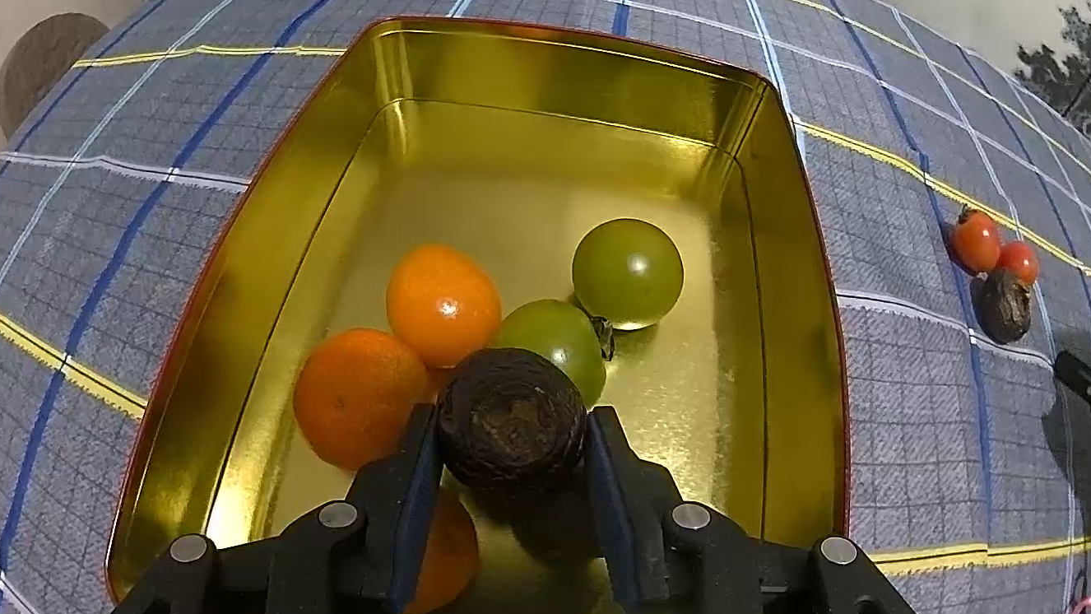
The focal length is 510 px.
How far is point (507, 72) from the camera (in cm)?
20.8
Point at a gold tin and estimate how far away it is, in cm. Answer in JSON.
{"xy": [805, 240], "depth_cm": 14.4}
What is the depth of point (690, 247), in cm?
19.1
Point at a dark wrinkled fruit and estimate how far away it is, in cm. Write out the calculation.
Location: (510, 427)
Opposite edges: (438, 419), (585, 419)
Size in the image = 585 - 438 = 147 px
Real size ≈ 3.2 cm
Depth = focal length · real size / size in the image = 510 · 3.2 / 147 = 11.1 cm
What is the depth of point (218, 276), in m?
0.13
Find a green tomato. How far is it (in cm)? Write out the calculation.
Location: (557, 343)
Opposite edges: (511, 312), (606, 372)
Size in the image = √((606 - 511)² + (372 - 312)²) = 112 px
Real size ≈ 3.1 cm
Depth = focal length · real size / size in the image = 510 · 3.1 / 112 = 14.1 cm
